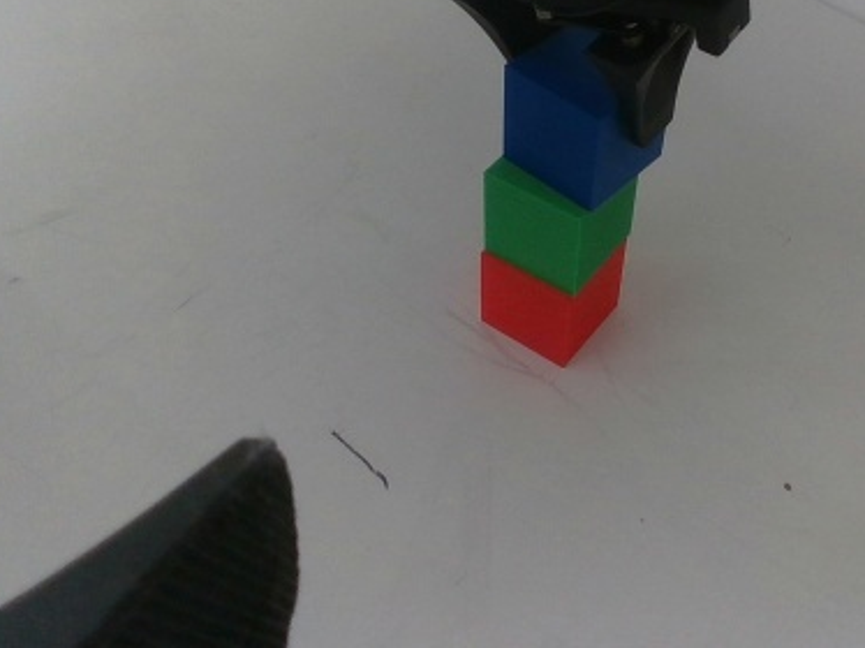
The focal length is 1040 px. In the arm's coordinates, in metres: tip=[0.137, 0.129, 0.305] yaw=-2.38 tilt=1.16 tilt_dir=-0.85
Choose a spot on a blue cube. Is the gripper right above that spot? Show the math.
Blue cube: at (570, 126)
Going straight down, the gripper lands: below the image
Offset right in the image ≈ 0.009 m
Offset up in the image ≈ 0.258 m
Image right, in the arm's axes = (cos(yaw), sin(yaw)) = (cos(-2.38), sin(-2.38)) = (-0.724, -0.690)
Image up, in the arm's axes = (-sin(yaw), cos(yaw)) = (0.690, -0.724)
Move = offset right × image right + offset up × image up = 0.009 × (-0.724, -0.690) + 0.258 × (0.690, -0.724) = (0.172, -0.193) m
New position = tip + move = (0.137, 0.129) + (0.172, -0.193) = (0.309, -0.064) m
Length of the move = √(0.172² + (-0.193)²) = 0.259 m
Lined up (within 0.02 m)? 0.259 ≥ 0.02, so no
